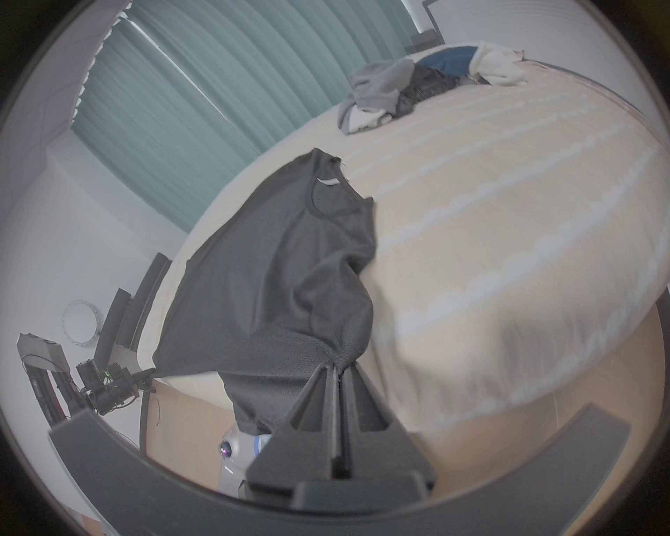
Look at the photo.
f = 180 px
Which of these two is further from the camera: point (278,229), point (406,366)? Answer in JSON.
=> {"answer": "point (278,229)"}
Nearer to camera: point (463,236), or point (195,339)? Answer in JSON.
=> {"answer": "point (463,236)"}
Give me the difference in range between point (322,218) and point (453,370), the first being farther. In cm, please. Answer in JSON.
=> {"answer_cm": 13}
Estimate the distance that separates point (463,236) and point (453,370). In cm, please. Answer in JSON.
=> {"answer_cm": 10}
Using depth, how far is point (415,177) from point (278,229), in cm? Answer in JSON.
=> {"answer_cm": 20}
